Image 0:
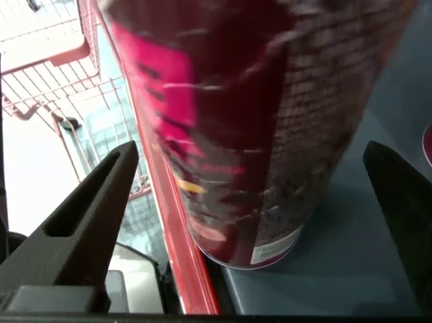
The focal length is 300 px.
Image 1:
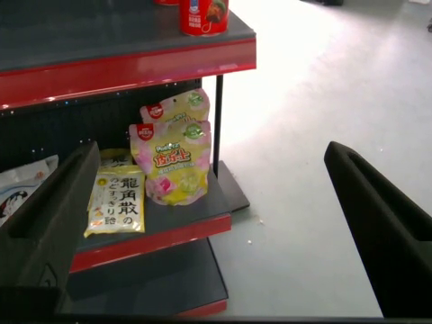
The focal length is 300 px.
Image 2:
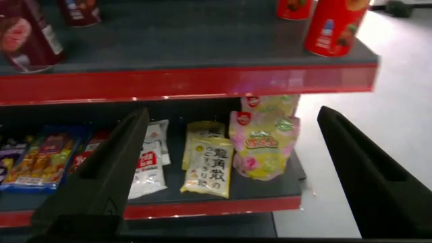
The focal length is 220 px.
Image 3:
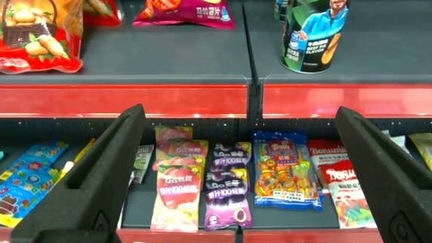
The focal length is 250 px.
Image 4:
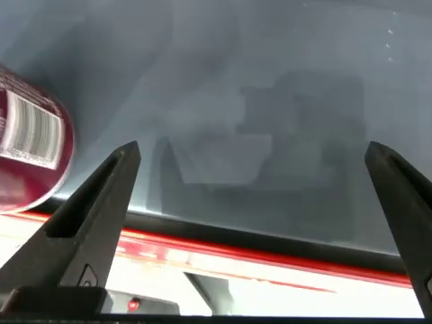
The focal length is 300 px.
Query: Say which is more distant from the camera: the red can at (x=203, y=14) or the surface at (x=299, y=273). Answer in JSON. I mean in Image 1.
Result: {"estimate": "surface at (x=299, y=273)"}
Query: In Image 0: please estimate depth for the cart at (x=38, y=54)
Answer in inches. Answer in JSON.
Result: {"estimate_in": 23.5}
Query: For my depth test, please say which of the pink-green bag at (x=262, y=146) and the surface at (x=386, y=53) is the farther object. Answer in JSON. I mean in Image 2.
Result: {"estimate": "surface at (x=386, y=53)"}
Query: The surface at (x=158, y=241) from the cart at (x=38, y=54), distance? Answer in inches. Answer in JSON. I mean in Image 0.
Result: {"estimate_in": 29.3}
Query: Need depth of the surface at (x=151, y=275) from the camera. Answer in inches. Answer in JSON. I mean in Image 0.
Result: {"estimate_in": 33.0}
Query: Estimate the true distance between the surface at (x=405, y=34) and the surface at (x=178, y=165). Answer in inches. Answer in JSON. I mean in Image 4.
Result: {"estimate_in": 5.9}
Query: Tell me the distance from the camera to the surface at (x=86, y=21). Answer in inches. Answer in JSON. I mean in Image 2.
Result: {"estimate_in": 15.9}
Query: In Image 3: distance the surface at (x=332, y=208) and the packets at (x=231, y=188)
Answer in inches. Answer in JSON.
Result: {"estimate_in": 9.9}
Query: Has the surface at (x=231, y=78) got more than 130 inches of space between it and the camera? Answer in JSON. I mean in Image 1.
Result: {"estimate": false}
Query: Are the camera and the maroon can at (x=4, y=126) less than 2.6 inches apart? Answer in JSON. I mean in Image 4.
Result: {"estimate": false}
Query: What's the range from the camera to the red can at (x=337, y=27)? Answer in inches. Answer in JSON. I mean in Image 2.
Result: {"estimate_in": 11.3}
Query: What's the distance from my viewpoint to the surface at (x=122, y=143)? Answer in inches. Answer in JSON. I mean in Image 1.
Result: {"estimate_in": 32.4}
